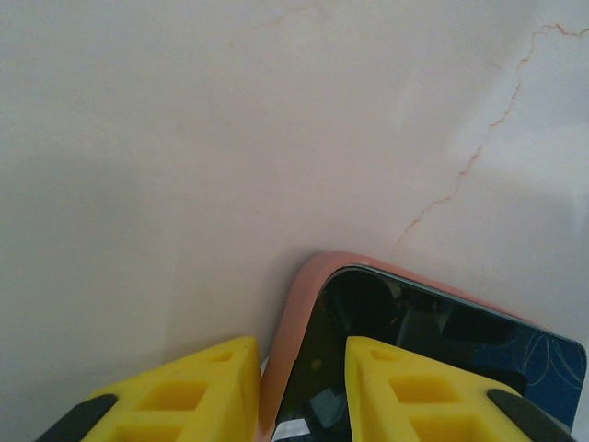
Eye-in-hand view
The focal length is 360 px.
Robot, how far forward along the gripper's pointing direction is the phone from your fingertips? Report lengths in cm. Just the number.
1.2
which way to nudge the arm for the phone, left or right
right
